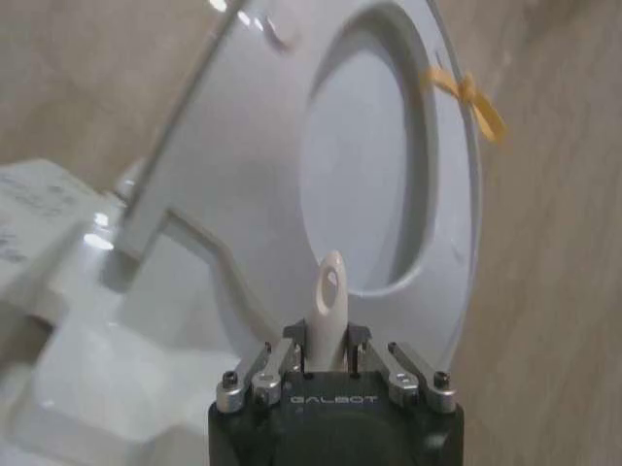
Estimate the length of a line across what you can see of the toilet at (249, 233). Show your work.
True span ~ 45.9 cm
Edges: (84, 233), (477, 233)
Span in the image = 477 - 84 = 393 px
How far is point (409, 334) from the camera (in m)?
0.358
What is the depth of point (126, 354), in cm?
26.3
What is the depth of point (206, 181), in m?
0.269
